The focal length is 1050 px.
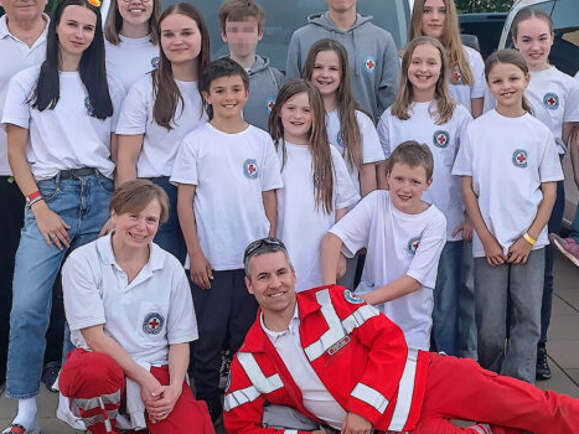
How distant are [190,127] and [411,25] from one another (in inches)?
56.9

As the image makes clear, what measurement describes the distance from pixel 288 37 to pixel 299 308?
2336mm

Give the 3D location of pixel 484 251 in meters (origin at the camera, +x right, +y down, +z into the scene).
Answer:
(0.88, 0.15, 4.71)

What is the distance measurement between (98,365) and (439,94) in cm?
205

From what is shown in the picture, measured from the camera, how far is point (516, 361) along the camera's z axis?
473 cm

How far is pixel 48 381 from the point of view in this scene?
5.13 m

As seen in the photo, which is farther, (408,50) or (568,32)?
(568,32)

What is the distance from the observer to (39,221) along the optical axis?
4538 mm

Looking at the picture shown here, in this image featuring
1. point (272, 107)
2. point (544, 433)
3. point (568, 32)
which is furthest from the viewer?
point (568, 32)

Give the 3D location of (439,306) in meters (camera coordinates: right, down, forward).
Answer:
(0.72, 0.43, 5.01)

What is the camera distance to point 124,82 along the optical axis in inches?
189

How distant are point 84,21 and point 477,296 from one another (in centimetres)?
214

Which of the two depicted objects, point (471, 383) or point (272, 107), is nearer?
point (471, 383)

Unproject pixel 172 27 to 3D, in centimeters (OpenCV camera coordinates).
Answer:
(-51, -82, 457)

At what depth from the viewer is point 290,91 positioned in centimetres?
463

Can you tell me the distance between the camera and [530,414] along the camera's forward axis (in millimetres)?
4130

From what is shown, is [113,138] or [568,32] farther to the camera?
[568,32]

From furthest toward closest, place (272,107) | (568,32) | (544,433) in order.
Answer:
(568,32)
(272,107)
(544,433)

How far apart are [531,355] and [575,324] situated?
1.68 m

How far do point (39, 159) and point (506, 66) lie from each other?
2.10m

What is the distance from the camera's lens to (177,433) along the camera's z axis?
4135 millimetres

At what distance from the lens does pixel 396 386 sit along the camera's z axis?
4.14 m

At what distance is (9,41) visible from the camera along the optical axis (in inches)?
191
